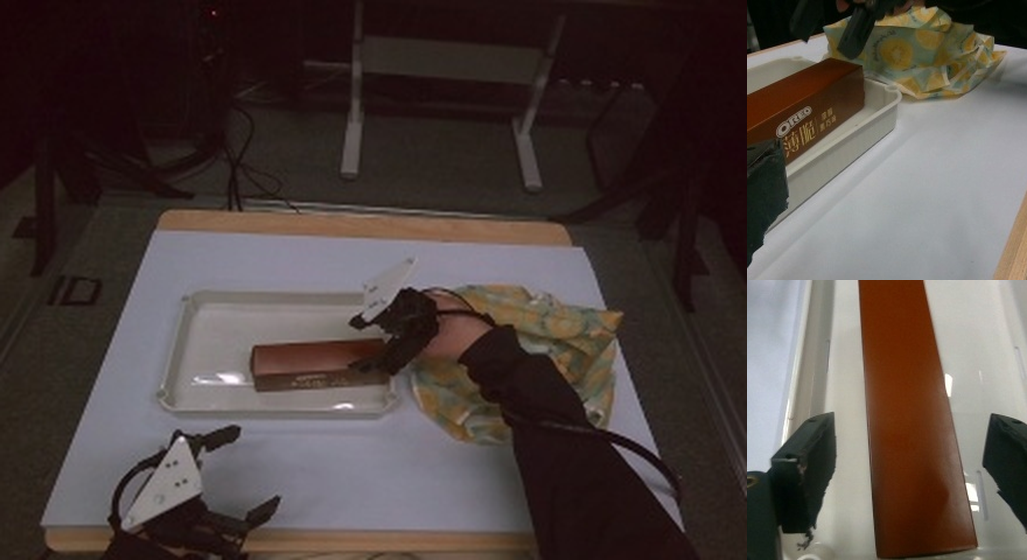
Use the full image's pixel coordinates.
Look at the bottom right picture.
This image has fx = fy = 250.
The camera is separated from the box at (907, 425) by 5.5 inches.
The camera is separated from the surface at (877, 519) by 4.8 inches.
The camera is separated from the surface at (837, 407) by 8.0 inches.
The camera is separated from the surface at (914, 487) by 5.0 inches.
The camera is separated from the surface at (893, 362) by 6.1 inches.
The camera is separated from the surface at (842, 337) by 8.9 inches.
